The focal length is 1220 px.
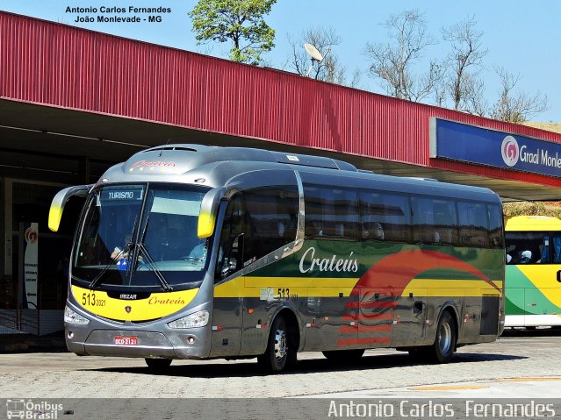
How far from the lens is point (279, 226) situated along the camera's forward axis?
18312mm

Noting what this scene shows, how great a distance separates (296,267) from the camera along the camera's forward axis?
61.4ft

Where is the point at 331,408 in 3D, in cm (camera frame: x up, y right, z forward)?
(-204, 52, 1257)

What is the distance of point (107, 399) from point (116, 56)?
13034mm

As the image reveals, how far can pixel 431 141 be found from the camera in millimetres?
36252

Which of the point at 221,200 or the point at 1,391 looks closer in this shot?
the point at 1,391

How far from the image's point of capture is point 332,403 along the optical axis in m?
13.0

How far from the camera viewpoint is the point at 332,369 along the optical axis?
65.8 ft

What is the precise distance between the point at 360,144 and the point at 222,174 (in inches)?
616

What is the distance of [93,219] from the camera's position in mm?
17655

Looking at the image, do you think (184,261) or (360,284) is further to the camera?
(360,284)

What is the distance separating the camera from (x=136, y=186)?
17.4 metres

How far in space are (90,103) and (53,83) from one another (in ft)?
3.20

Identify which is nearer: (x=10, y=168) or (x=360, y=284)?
(x=360, y=284)

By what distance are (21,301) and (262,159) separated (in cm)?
1778

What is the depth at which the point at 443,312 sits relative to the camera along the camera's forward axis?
75.3 feet

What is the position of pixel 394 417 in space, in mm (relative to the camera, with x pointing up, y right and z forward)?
(-1999, 1097, 11719)

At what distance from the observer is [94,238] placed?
1748cm

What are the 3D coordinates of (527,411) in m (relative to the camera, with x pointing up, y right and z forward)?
(-2.07, 2.53, 12.49)

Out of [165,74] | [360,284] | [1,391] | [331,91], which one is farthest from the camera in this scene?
[331,91]

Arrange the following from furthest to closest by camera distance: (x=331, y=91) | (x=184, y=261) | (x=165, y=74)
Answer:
1. (x=331, y=91)
2. (x=165, y=74)
3. (x=184, y=261)

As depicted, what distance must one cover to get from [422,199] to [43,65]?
7710 mm

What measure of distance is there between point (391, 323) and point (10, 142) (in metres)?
14.0
